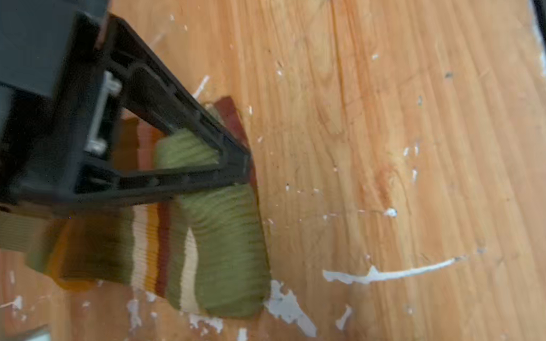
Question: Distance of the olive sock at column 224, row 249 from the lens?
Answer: 6 inches.

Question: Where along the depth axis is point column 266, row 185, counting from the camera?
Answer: 7 inches.

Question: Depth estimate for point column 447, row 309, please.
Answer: 5 inches.

